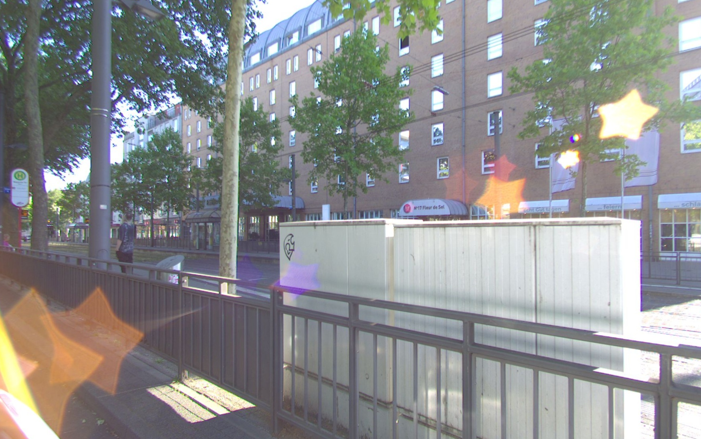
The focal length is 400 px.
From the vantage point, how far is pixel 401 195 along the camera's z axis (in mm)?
35047

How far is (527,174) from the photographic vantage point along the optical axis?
2777 centimetres

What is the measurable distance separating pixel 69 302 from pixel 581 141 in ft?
44.8

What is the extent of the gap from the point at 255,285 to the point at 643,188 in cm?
2293

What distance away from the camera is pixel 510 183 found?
28407 millimetres

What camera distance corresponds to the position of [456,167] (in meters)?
31.5

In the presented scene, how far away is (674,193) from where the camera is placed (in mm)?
22304

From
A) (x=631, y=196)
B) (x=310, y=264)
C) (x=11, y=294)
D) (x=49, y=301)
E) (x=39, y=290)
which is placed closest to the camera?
(x=49, y=301)

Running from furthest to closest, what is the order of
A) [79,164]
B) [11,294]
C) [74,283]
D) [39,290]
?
[79,164], [11,294], [39,290], [74,283]

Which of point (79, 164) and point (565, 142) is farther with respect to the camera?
point (79, 164)

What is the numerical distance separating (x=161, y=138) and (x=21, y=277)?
32.2 meters

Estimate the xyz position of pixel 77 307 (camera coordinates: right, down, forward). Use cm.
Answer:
(-415, 130, 606)

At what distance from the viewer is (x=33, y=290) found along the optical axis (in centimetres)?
841

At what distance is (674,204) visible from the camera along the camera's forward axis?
2203 centimetres

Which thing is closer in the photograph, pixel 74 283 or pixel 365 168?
pixel 74 283

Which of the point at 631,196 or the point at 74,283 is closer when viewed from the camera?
the point at 74,283

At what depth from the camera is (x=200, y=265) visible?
21996 mm

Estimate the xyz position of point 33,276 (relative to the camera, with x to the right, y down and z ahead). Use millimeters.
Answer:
(-6751, 1179, 8483)

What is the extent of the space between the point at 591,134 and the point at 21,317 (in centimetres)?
1473

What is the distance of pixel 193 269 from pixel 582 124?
17.1 m

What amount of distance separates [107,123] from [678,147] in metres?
27.4

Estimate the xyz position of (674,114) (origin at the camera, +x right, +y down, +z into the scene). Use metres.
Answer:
(9.26, -2.89, 11.47)

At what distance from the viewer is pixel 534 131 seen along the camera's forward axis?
14.6 meters
